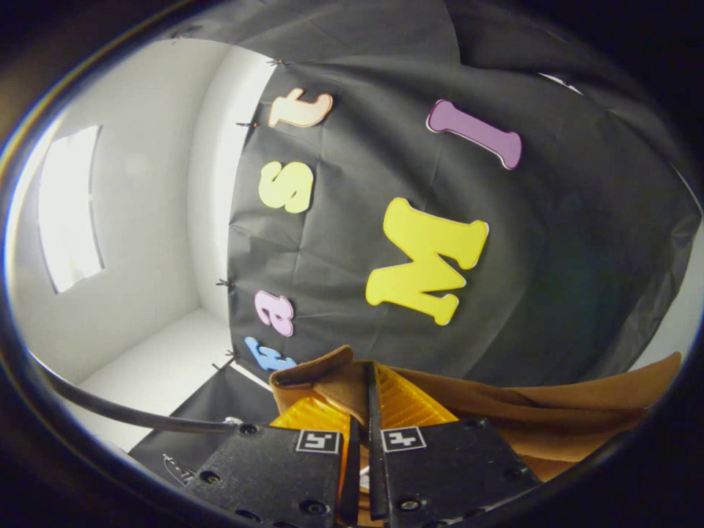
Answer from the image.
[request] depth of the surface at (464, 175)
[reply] 51.3 cm
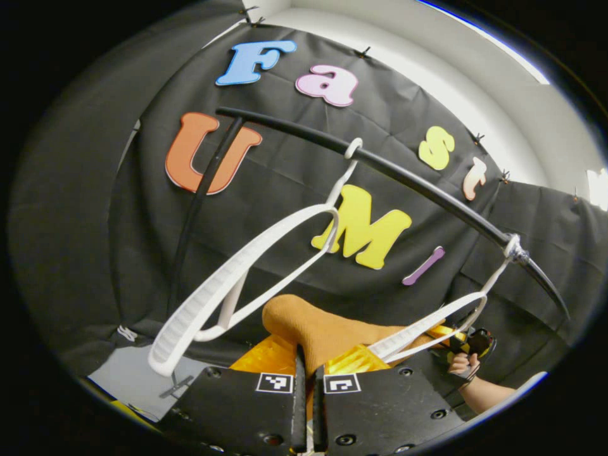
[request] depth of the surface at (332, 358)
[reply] 8.3 cm
